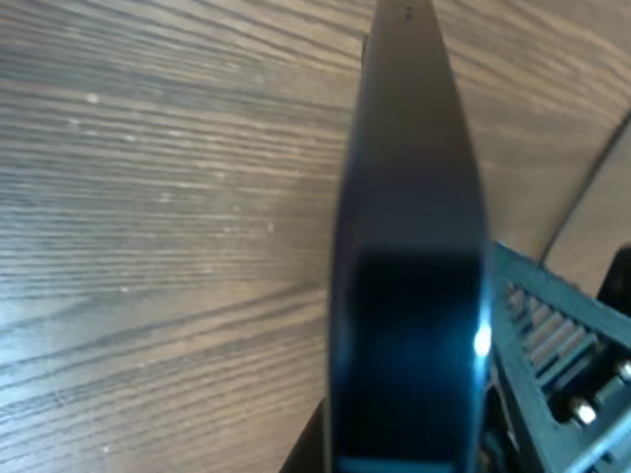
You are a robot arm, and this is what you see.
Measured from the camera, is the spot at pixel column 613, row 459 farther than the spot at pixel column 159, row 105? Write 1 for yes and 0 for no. 0
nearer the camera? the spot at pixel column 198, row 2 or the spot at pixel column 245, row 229 spot at pixel column 198, row 2
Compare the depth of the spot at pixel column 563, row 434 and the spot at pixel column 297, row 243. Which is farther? spot at pixel column 297, row 243
